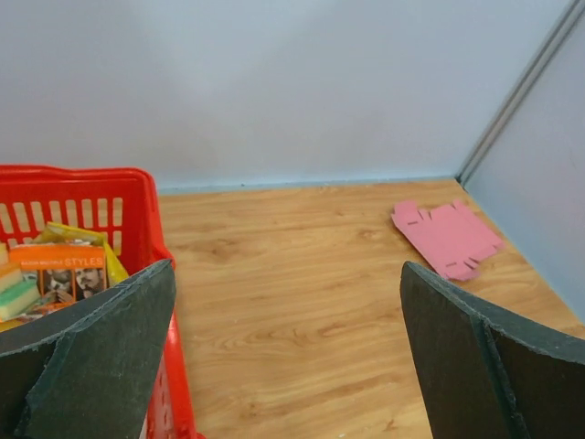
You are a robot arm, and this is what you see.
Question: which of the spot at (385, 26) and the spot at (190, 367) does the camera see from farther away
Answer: The spot at (385, 26).

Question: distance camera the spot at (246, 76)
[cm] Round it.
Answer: 68 cm.

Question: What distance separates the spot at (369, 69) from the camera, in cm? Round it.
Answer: 75 cm.

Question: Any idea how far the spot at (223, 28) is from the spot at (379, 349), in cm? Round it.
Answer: 56 cm.

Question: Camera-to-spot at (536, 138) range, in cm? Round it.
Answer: 91 cm.

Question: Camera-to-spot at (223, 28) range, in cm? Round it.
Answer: 61 cm.

